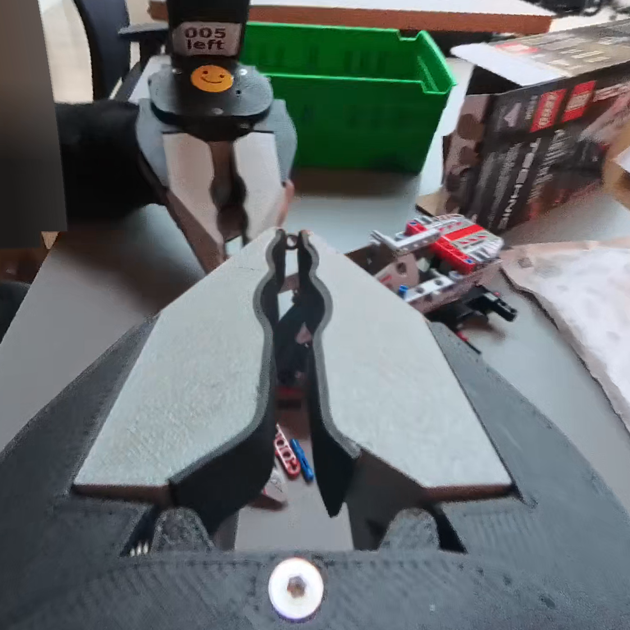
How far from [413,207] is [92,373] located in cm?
41.7

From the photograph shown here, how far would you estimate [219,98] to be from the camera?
0.258m

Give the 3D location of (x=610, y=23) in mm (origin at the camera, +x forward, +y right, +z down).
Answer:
(464, 305, -309)

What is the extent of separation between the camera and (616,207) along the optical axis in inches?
18.68

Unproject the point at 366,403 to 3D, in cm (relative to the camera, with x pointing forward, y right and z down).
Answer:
(7.9, 0.8, 1.4)

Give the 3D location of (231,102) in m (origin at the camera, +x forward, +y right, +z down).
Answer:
(0.258, -0.052, -0.130)

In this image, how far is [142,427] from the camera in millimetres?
73

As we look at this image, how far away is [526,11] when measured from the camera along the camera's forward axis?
32.83 inches

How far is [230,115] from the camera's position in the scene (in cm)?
25.3

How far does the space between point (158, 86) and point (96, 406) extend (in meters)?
0.240

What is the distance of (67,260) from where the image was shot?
0.365m

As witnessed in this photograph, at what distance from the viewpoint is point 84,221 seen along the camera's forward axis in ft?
1.346

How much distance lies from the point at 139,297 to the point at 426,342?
0.966 ft

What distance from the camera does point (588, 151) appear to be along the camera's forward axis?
0.432 m

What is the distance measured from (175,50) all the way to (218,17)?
40 mm

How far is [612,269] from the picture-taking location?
369 millimetres
